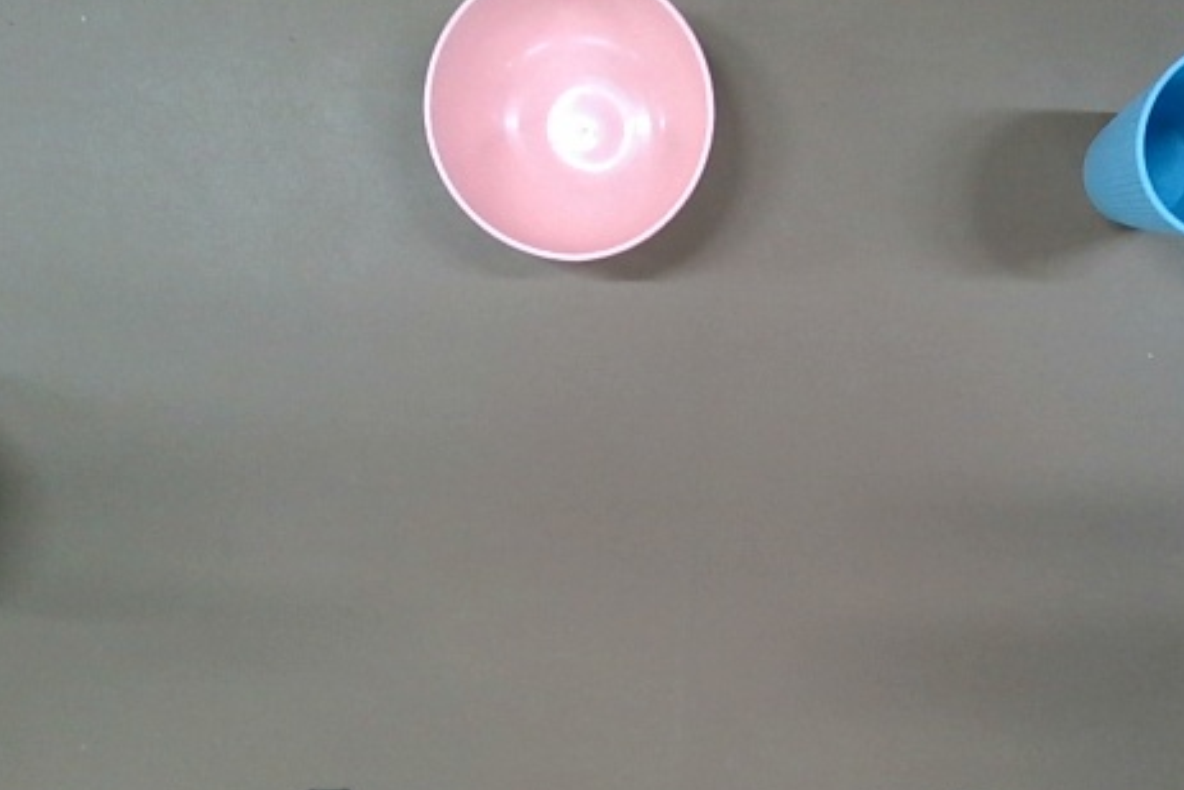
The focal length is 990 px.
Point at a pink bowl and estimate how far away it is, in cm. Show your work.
Location: (571, 103)
Opposite edges: (464, 3), (673, 213)
Size in the image = sqrt((673 - 464)^2 + (213 - 3)^2) = 296 px
Actual size ≈ 13.5 cm
Distance = focal length * actual size / size in the image = 990 * 13.5 / 296 = 45.2 cm
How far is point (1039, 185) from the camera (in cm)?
51.1
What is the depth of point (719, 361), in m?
0.529
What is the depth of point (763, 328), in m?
0.526
